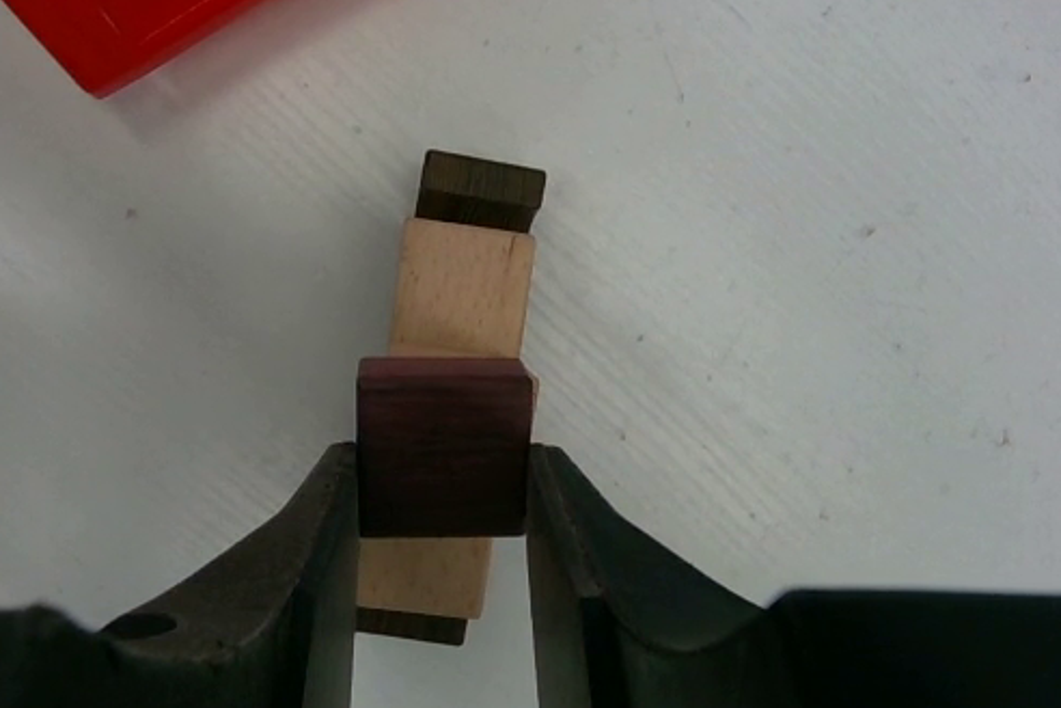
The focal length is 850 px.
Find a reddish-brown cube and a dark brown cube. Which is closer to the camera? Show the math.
Reddish-brown cube: pixel (443, 443), depth ≈ 14.6 cm
Dark brown cube: pixel (484, 191), depth ≈ 19.9 cm
Depths: 14.6 < 19.9
Answer: reddish-brown cube
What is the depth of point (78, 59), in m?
0.190
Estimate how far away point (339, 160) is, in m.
0.214
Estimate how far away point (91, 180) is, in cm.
21.0
